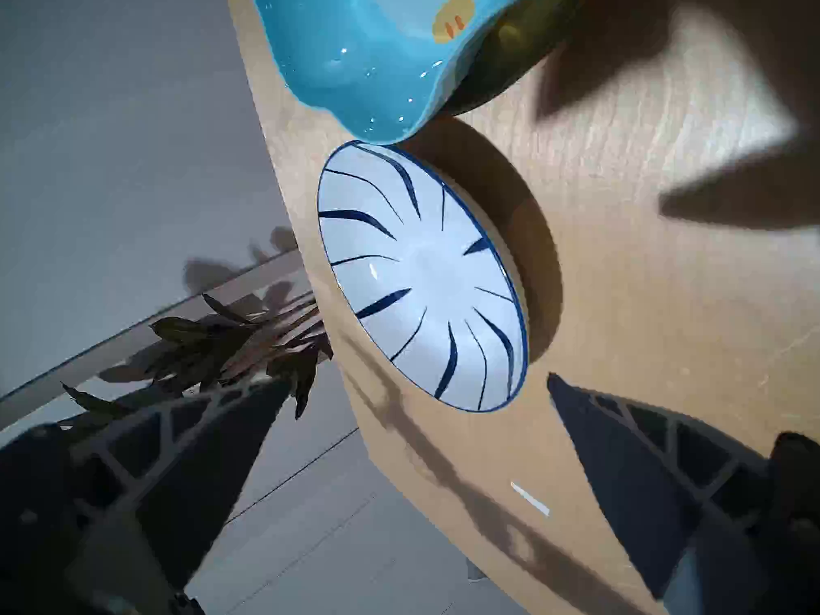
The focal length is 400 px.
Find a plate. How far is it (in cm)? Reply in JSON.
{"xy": [424, 269], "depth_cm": 29.5}
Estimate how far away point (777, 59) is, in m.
0.100
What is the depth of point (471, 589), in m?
1.898
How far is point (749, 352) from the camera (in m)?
0.151
